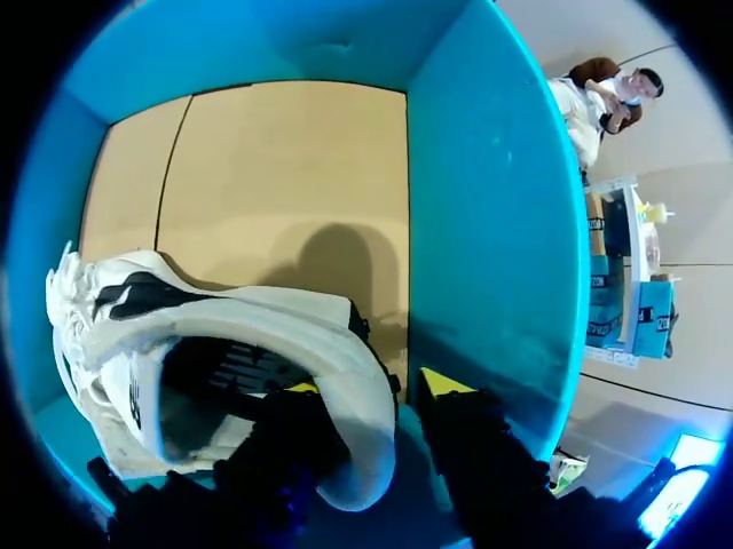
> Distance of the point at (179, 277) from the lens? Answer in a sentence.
Looking through the camera, the point at (179, 277) is about 13.4 cm away.
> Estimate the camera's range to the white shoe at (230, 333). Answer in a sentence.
The white shoe at (230, 333) lies at roughly 7.0 cm from the camera.
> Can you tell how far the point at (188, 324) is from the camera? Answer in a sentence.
The distance from the camera to the point at (188, 324) is 6.6 cm.
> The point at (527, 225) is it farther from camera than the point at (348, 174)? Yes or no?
no
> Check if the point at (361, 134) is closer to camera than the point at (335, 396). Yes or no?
no
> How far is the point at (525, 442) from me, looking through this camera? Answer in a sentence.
By my estimate, the point at (525, 442) is 6.8 cm from the camera.
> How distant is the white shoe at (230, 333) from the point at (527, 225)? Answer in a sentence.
A straight line from the point at (527, 225) to the white shoe at (230, 333) would be 11.3 cm long.
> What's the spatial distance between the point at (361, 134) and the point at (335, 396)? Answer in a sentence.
Measured in 3D, the distance from the point at (361, 134) to the point at (335, 396) is 18.5 cm.
